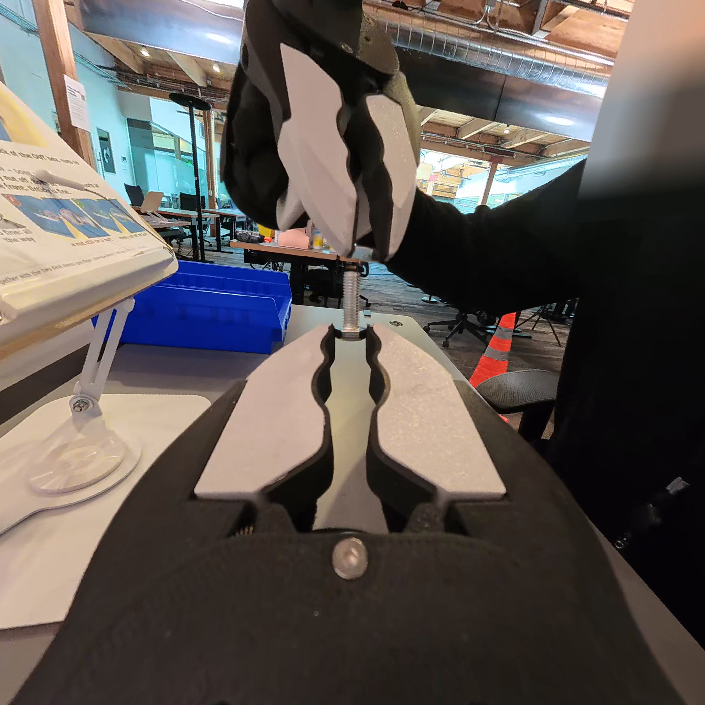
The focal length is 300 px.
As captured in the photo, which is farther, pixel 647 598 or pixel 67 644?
pixel 647 598

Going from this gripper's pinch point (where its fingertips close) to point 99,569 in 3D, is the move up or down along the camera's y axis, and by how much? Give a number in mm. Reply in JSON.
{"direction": "down", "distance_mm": 48}

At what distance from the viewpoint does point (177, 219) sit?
3619mm

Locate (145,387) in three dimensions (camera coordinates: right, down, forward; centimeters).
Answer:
(-26.3, 4.4, 37.6)

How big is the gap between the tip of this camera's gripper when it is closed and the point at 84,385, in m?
0.311

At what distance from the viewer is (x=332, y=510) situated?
255mm

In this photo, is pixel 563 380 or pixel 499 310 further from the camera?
pixel 499 310

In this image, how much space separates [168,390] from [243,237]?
1.546 meters

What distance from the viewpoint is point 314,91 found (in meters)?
0.127

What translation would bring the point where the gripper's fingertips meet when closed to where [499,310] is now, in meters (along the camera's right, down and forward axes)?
(0.210, -0.049, 0.279)

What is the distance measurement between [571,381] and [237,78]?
1.380 ft

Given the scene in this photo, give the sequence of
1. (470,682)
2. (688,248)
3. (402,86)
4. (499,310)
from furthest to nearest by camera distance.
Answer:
(499,310)
(688,248)
(402,86)
(470,682)

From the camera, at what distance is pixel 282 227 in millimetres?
158

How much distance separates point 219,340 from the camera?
18.98 inches

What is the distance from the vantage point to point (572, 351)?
14.06 inches

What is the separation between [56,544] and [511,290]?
1.615 feet

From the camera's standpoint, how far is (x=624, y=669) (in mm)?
41

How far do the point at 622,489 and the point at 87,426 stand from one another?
524 millimetres

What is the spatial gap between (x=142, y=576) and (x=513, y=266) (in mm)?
412

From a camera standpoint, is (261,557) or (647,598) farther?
(647,598)

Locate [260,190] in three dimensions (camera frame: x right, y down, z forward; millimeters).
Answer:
(-59, -103, 188)

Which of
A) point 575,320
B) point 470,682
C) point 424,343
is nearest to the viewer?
point 470,682

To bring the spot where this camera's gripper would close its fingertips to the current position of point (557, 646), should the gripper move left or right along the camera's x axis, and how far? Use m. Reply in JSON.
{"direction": "right", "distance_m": 0.028}

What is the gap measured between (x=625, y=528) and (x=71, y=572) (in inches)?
17.49

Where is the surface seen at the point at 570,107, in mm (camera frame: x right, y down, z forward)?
(2714, -3063, 3691)

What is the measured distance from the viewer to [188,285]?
623 mm

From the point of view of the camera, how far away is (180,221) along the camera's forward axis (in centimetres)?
327.5
